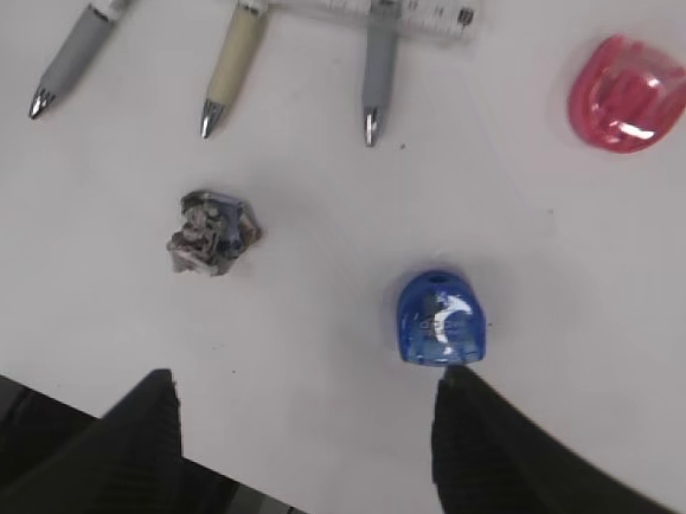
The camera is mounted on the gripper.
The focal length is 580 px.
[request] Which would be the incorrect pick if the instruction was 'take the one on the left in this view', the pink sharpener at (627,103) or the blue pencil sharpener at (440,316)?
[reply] The pink sharpener
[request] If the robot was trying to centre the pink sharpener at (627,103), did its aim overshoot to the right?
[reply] No
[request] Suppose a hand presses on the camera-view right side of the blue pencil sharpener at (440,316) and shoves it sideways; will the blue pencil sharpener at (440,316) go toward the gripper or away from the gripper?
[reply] Toward the gripper
